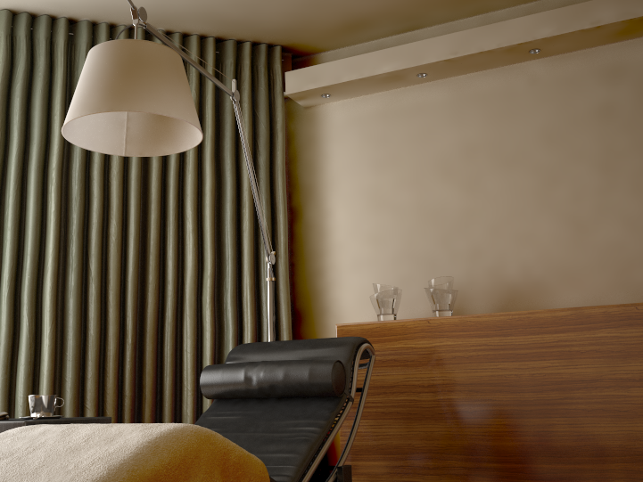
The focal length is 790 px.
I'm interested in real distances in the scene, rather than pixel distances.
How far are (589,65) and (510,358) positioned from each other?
1495 millimetres

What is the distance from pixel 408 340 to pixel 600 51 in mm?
1663

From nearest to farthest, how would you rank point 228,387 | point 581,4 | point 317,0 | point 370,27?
point 228,387 → point 581,4 → point 317,0 → point 370,27

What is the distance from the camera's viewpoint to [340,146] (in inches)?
169

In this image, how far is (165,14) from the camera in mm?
3912

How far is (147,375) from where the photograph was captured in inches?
148

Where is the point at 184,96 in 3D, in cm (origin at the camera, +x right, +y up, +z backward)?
(-43, 46, -246)

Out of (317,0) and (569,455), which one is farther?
(317,0)

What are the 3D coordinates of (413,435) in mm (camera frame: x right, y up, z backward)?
(389, -826, -3407)

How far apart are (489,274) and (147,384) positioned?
5.64ft

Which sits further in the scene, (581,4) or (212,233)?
(212,233)

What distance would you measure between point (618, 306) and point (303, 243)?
67.7 inches

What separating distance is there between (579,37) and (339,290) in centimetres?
170

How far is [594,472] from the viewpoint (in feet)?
10.1

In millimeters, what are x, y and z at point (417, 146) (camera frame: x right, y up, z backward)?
(498, 491, -4093)

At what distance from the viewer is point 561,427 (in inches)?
124

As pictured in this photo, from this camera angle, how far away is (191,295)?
390 centimetres

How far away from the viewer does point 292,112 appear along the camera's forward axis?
14.6 feet

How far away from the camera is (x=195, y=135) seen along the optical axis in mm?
2639

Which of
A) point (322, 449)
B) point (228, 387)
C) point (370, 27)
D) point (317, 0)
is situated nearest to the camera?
point (322, 449)

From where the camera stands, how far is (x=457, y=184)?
13.0ft

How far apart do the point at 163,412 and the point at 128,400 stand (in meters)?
0.19

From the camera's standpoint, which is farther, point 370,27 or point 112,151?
point 370,27
